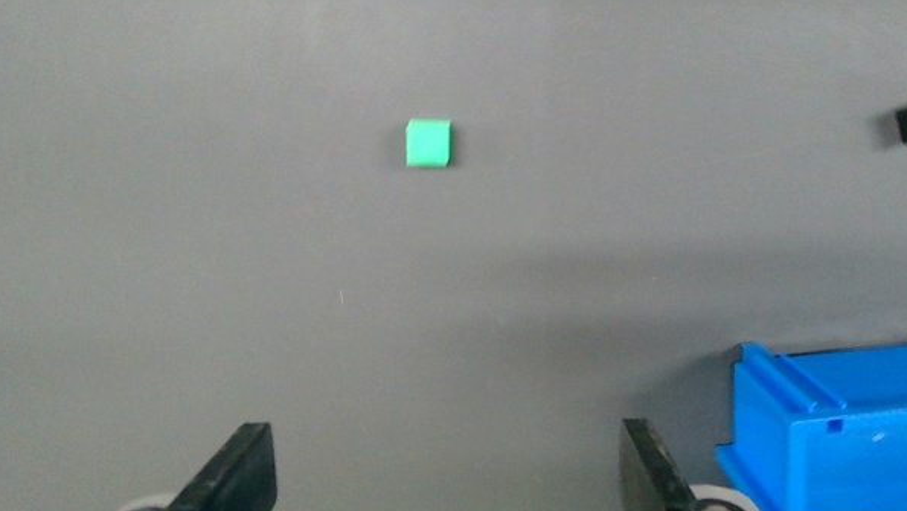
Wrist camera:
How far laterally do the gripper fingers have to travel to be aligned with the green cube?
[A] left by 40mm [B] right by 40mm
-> [A]
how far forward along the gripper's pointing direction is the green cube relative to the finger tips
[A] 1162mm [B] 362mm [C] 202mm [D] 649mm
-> [B]
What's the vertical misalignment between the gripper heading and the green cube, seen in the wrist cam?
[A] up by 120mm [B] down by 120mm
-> [A]
